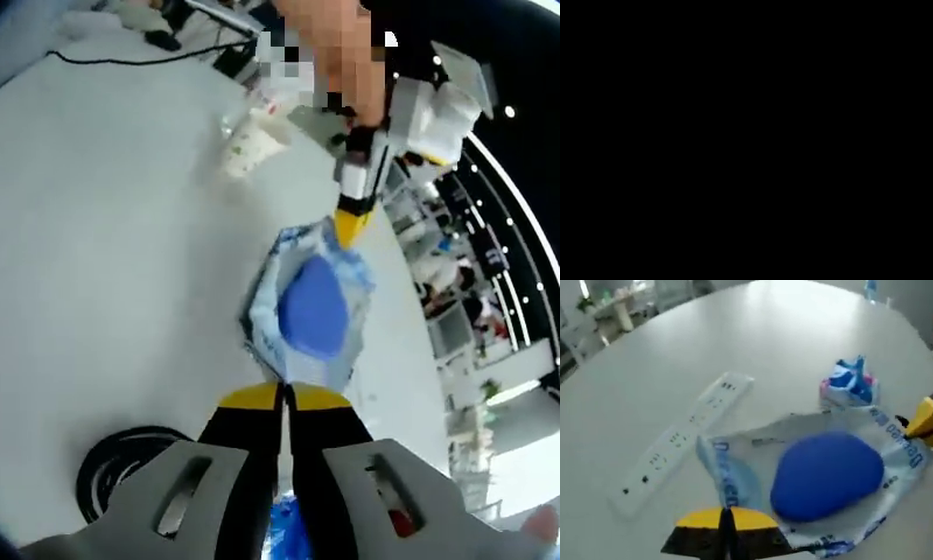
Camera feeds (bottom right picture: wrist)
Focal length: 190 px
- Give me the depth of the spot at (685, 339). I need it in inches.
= 18.2
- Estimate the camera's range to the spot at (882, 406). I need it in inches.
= 11.3
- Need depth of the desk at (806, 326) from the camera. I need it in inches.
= 19.7
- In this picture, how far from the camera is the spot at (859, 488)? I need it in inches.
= 4.9
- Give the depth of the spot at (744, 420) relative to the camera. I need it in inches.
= 10.7
